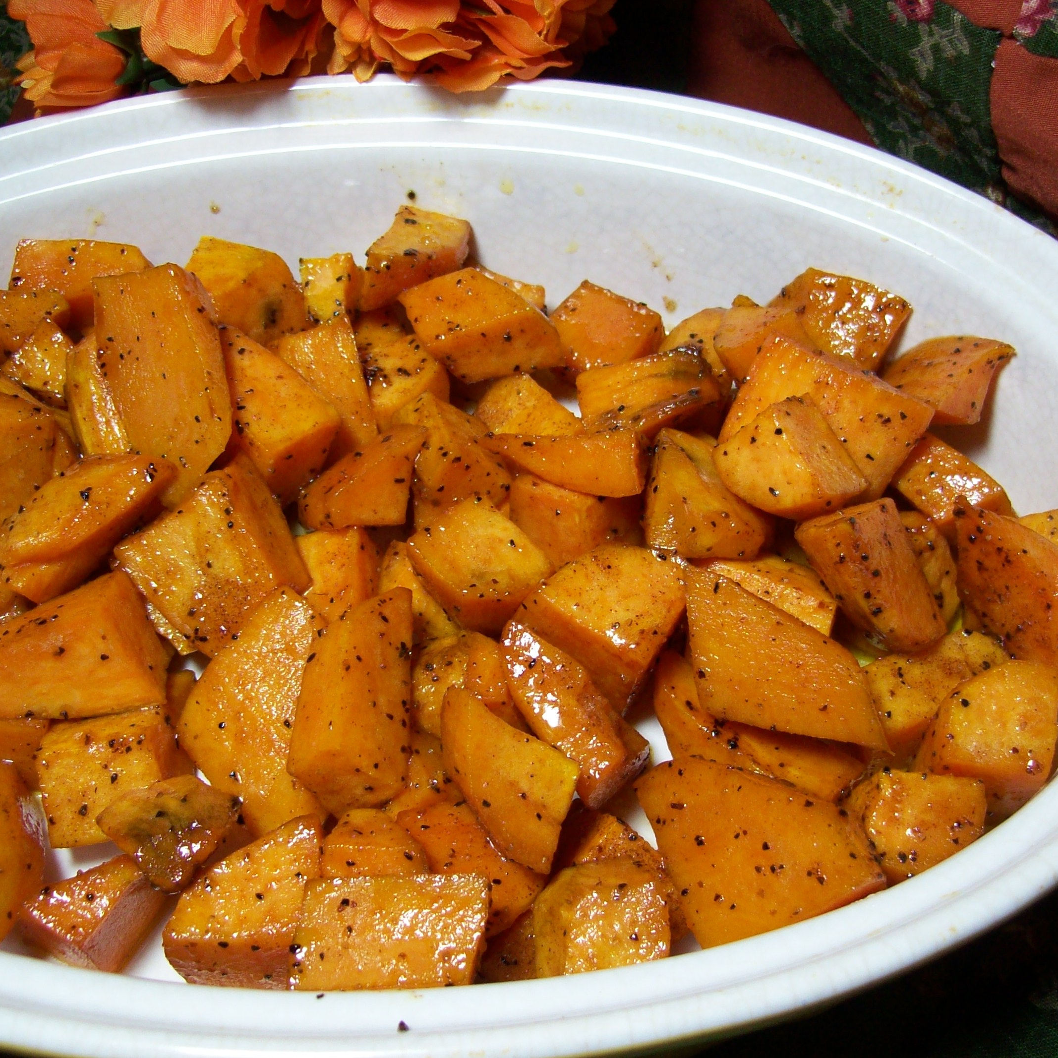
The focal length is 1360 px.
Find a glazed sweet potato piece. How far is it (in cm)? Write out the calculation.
Location: (753, 851)
Edge pixels: (640, 800), (877, 890)
Apparent span = √((877 - 640)² + (890 - 800)²) = 254 px
Actual span ≈ 4.5 cm
Distance = focal length · actual span / apparent span = 1360 · 4.5 / 254 = 24.1 cm
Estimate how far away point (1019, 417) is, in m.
0.29
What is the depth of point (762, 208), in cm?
31.8
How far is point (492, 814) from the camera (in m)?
0.25
